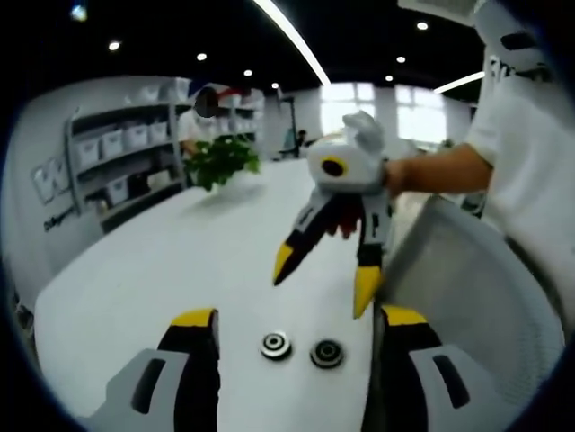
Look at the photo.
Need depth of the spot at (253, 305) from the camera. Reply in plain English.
The spot at (253, 305) lies at roughly 30.6 cm from the camera.
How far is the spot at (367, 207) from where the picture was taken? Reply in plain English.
The spot at (367, 207) has a depth from the camera of 18.7 cm.
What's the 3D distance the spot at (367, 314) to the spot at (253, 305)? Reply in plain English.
The real-world distance between the spot at (367, 314) and the spot at (253, 305) is approximately 19.3 cm.
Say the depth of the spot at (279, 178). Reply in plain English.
The distance from the camera to the spot at (279, 178) comes out to 116.7 cm.
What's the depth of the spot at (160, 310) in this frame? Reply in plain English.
From the lens, the spot at (160, 310) is about 28.1 cm away.
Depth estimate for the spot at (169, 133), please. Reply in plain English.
Looking through the camera, the spot at (169, 133) is about 200.4 cm away.
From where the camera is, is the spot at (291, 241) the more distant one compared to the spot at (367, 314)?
No
